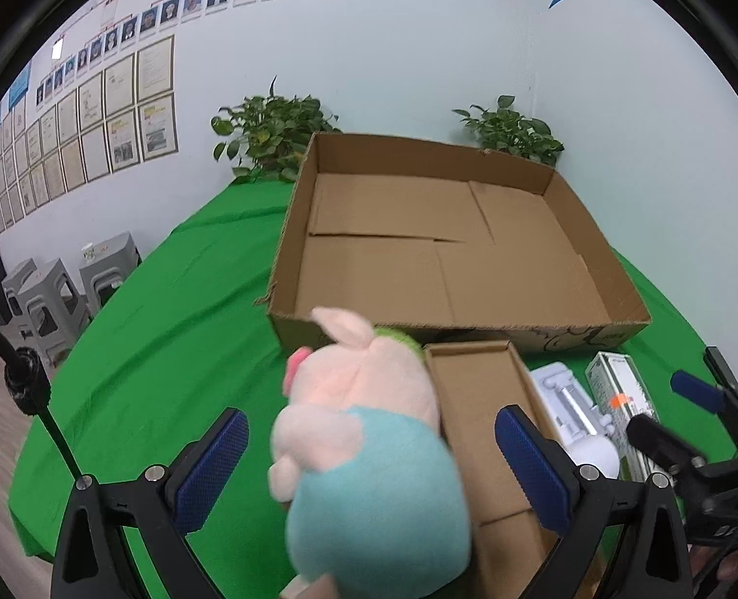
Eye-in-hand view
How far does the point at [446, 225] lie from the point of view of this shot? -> 42.9 cm.
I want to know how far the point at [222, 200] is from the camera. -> 76.0 cm.
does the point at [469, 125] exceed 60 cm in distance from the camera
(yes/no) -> Yes.
